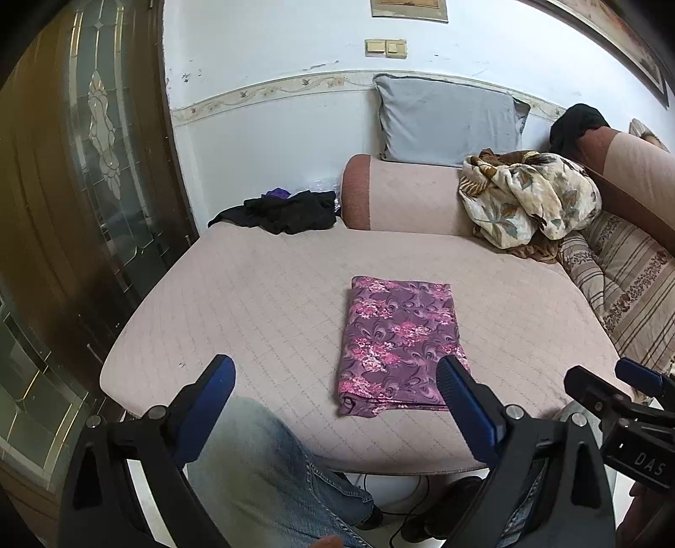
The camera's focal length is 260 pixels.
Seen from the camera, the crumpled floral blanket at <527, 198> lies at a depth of 0.59 m.
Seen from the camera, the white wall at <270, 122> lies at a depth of 0.96 m.
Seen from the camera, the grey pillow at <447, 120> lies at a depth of 0.77 m.
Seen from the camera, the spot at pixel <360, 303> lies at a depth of 0.49 m.
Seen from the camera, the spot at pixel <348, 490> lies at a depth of 0.37 m.
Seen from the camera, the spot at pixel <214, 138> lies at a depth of 1.02 m.
